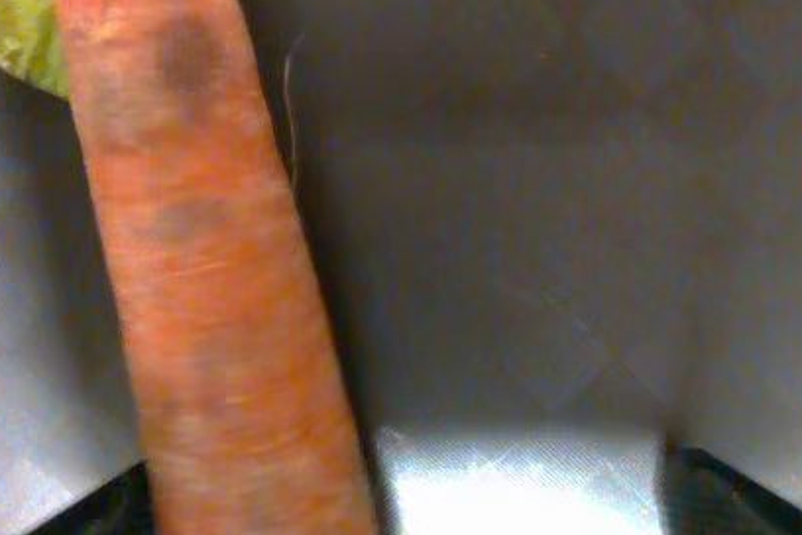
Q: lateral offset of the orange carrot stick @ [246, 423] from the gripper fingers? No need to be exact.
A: Left: 19 mm
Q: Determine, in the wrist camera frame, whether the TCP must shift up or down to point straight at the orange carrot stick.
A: Up
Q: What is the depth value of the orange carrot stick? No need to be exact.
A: Roughly 74 mm
